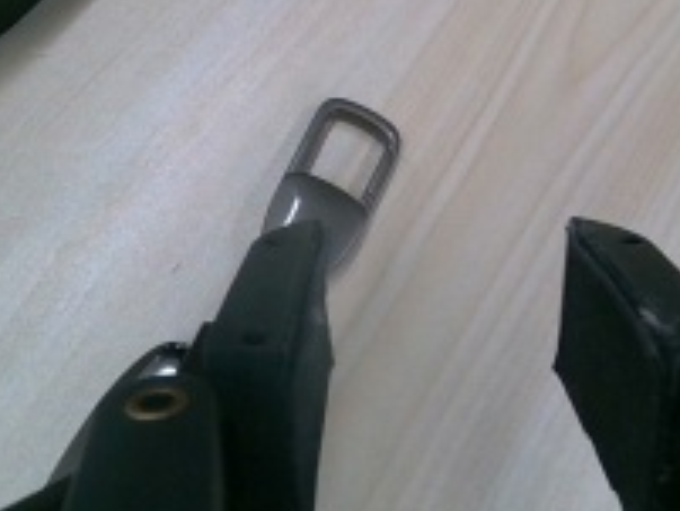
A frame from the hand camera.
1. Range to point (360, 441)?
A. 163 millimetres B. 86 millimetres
A.
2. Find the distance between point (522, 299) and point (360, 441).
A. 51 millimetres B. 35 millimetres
A.
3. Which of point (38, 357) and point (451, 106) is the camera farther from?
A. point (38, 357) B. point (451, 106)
B.
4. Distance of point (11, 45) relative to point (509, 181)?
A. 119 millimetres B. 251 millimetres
A.
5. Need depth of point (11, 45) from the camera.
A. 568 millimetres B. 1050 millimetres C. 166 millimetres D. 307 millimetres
C.
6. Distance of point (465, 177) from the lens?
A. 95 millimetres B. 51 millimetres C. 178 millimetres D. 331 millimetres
C.
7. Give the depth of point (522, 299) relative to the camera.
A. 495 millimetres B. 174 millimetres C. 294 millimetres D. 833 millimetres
B.
